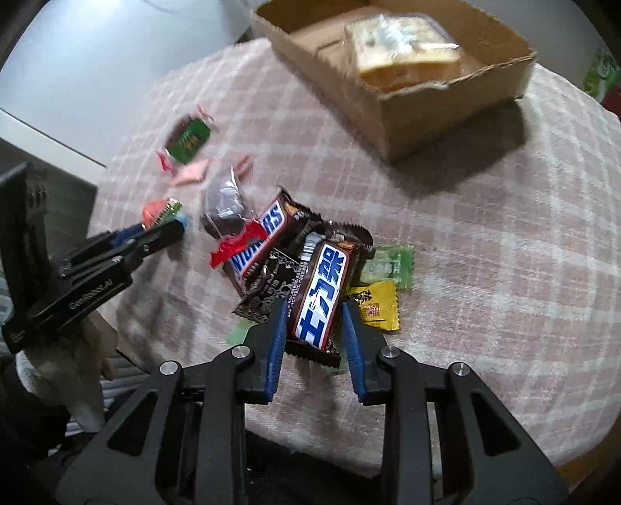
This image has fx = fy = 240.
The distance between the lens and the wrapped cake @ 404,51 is 5 inches.
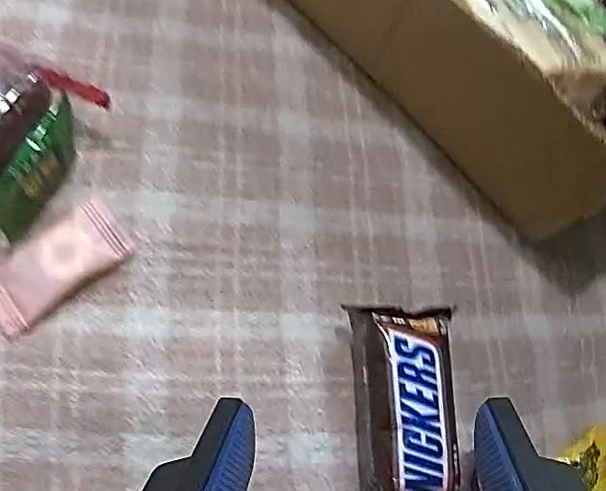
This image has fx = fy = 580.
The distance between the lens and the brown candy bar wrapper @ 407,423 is 6 inches.
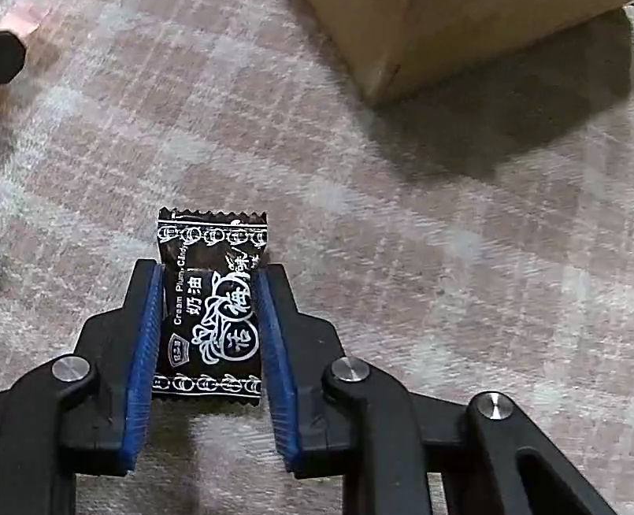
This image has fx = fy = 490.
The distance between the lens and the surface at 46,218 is 5 inches.
